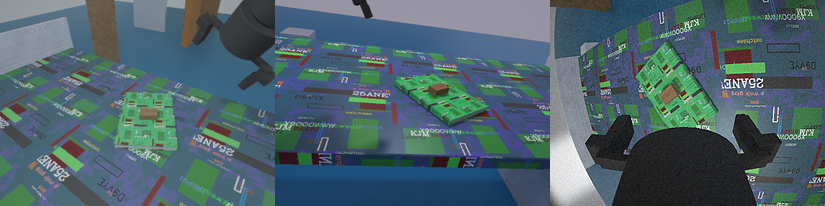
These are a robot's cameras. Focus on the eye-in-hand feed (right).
### what's the gap in depth from the block located at [669, 94] to pixel [657, 122]
About 3.2 in.

### what's the gap in depth from pixel [784, 0] to the book located at [677, 73]
About 5.6 in.

### what's the gap in depth from pixel [780, 103] to pixel [657, 63]
About 3.8 in.

### what's the gap in depth from pixel [740, 6] to pixel [639, 41]
About 5.4 in.

### 20 in — is pixel [656, 27] closer than that to the camera? Return a boolean.
True

### I'm wondering how far the book located at [677, 73] is from the block located at [669, 94].
Roughly 2.0 in in a straight line.

